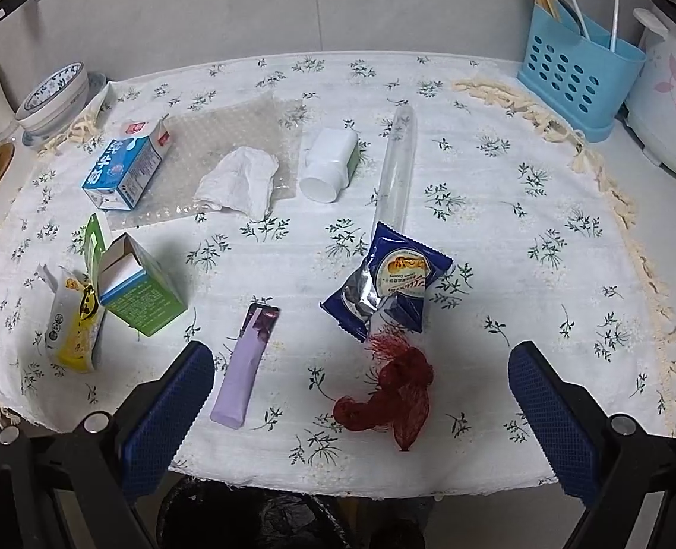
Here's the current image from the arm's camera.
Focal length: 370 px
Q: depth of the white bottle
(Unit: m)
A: 0.319
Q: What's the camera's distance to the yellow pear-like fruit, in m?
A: Yellow pear-like fruit not found.
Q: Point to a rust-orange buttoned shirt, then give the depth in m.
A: Can't see any rust-orange buttoned shirt.
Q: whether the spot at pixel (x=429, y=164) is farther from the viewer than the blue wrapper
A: Yes.
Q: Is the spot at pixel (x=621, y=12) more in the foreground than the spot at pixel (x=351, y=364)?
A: No.
